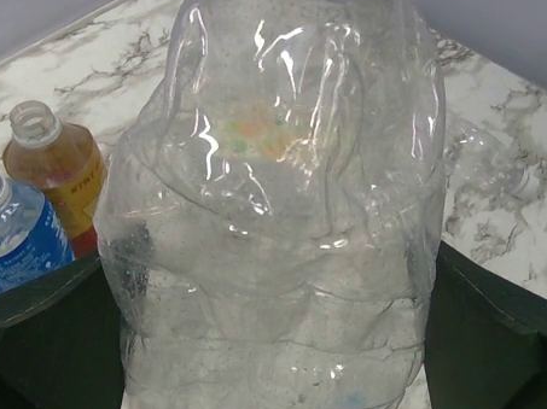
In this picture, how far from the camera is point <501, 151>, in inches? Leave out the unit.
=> 22.8
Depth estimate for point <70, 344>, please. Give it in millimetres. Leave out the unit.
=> 99
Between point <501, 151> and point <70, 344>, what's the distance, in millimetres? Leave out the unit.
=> 591
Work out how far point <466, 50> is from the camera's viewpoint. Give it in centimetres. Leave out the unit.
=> 68.3
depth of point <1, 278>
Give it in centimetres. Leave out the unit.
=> 30.5
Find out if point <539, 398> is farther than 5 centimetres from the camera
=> yes
